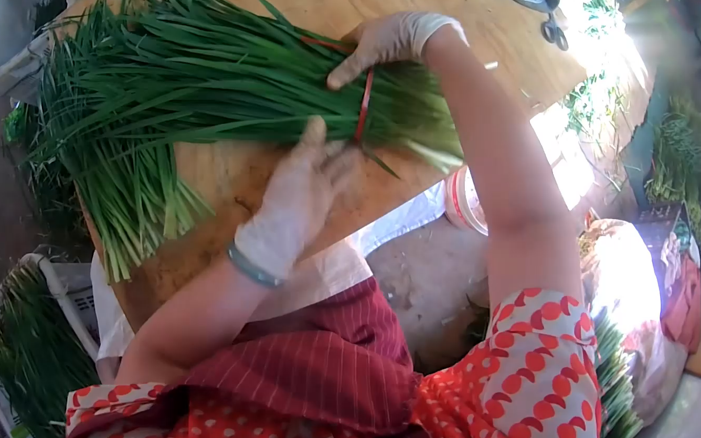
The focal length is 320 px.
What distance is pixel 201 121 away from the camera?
32.8cm

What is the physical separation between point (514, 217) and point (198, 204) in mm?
325

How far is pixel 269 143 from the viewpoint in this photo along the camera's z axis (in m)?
0.354

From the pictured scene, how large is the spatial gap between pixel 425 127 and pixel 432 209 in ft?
1.629

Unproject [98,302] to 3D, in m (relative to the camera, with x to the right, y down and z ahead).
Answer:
(-0.417, 0.158, 0.413)

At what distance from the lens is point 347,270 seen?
396mm

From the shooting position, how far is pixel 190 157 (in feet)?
1.155

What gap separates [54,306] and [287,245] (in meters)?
0.573

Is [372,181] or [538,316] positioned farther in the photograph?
[372,181]

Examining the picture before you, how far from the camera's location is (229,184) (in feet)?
1.164

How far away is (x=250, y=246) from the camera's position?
27.4 centimetres

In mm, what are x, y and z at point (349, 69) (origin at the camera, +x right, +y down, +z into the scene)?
(2, -144, 290)

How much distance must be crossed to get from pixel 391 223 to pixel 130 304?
0.644m

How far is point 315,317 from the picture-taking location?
1.234 ft

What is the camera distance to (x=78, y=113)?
0.286 m

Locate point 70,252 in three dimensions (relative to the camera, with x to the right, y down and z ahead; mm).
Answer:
(-881, 138, 740)

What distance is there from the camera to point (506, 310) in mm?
199

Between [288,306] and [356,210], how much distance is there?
13.7 centimetres

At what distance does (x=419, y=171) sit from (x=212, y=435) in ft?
1.125
